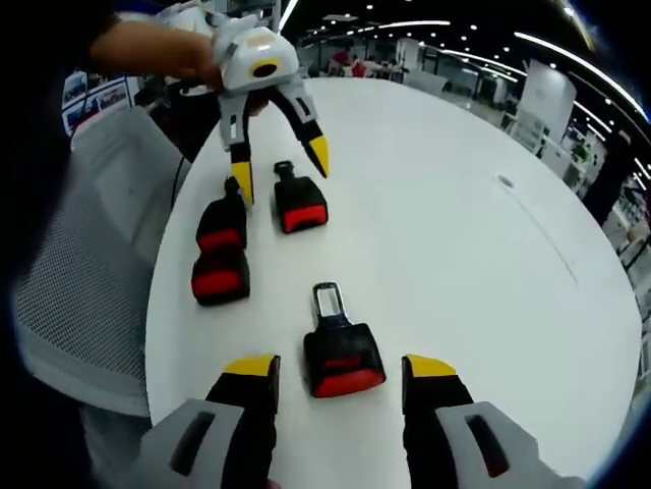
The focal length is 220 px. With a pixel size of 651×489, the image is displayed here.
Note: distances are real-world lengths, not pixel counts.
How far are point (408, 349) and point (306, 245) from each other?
0.14m

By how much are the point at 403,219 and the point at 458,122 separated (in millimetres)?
688

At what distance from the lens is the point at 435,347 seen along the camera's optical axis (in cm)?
15.8

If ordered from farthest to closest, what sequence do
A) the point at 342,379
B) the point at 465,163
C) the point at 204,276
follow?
the point at 465,163
the point at 204,276
the point at 342,379

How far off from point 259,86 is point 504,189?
45.5 cm

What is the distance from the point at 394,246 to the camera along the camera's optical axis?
22.7 cm

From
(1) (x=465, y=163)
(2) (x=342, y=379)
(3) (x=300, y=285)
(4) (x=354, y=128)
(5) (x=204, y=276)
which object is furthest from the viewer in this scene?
(4) (x=354, y=128)

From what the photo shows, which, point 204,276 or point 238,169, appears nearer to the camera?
point 204,276

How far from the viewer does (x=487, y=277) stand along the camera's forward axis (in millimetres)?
201

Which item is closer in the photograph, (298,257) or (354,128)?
(298,257)

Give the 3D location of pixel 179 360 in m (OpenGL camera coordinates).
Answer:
(-0.138, -0.098, -0.142)

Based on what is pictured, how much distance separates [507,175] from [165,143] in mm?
756

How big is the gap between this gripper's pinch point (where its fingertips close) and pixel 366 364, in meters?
0.02

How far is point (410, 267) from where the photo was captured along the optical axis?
0.21m

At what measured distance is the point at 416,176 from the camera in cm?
31.6

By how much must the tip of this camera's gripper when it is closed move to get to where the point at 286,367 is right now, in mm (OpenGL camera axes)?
(-40, -29, -25)

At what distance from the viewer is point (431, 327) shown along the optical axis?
0.17 m

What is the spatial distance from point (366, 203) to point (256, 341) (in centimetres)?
20.4

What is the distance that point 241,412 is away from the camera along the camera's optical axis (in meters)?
0.05

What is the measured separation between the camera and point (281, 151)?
366 mm

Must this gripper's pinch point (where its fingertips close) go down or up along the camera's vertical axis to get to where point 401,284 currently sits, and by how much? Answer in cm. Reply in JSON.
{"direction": "up", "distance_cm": 3.1}

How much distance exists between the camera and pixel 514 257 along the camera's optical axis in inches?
8.59

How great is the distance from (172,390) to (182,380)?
1.7cm

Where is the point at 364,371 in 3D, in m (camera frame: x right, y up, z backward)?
(0.022, -0.078, -0.125)

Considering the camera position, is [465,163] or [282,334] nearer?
[282,334]

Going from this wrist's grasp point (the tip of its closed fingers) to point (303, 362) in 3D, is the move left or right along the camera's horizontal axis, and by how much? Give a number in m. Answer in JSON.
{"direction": "left", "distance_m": 0.026}

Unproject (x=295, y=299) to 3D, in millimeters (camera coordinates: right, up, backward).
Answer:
(-32, -42, -188)
